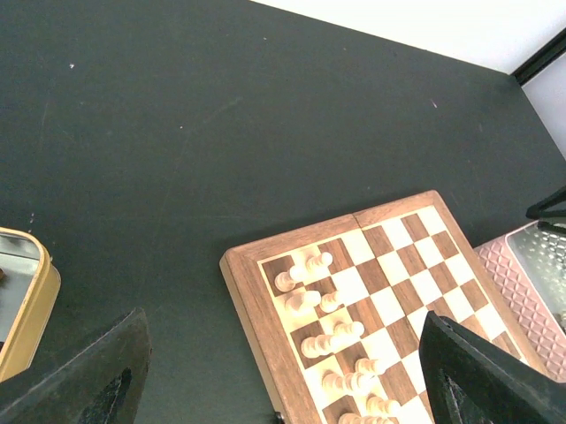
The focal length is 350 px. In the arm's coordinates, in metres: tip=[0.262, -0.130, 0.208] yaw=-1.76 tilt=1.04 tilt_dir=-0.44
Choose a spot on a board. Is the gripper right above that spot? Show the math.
Board: at (405, 262)
Spot straight below the gripper: (183, 386)
Error right in the picture ≈ 0.202 m
Error up in the picture ≈ 0.121 m
Picture right, in the arm's axes = (cos(yaw), sin(yaw)) = (cos(-1.76), sin(-1.76)) = (-0.188, -0.982)
Picture up, in the arm's axes = (-sin(yaw), cos(yaw)) = (0.982, -0.188)
Move = error right × picture right + error up × picture up = 0.202 × (-0.188, -0.982) + 0.121 × (0.982, -0.188) = (0.081, -0.221) m
Goal = tip + move = (0.262, -0.130) + (0.081, -0.221) = (0.343, -0.351) m
Length of the move = √(0.081² + (-0.221)²) = 0.235 m
Lined up (within 0.02 m)? 0.235 ≥ 0.02, so no
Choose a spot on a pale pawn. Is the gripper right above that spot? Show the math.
Pale pawn: at (299, 304)
Spot straight below the gripper: (183, 386)
Error right in the picture ≈ 0.072 m
Error up in the picture ≈ 0.058 m
Picture right, in the arm's axes = (cos(yaw), sin(yaw)) = (cos(-1.76), sin(-1.76)) = (-0.188, -0.982)
Picture up, in the arm's axes = (-sin(yaw), cos(yaw)) = (0.982, -0.188)
Move = error right × picture right + error up × picture up = 0.072 × (-0.188, -0.982) + 0.058 × (0.982, -0.188) = (0.043, -0.082) m
Goal = tip + move = (0.262, -0.130) + (0.043, -0.082) = (0.305, -0.212) m
Length of the move = √(0.043² + (-0.082)²) = 0.093 m
Lined up (within 0.02 m)? 0.093 ≥ 0.02, so no
